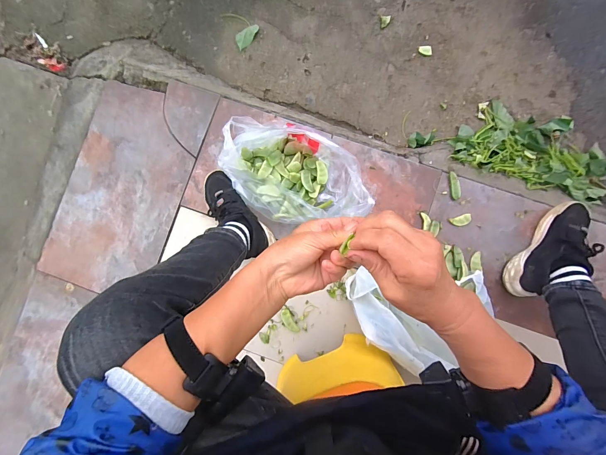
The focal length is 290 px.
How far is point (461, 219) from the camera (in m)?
0.716
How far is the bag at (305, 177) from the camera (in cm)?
65.5
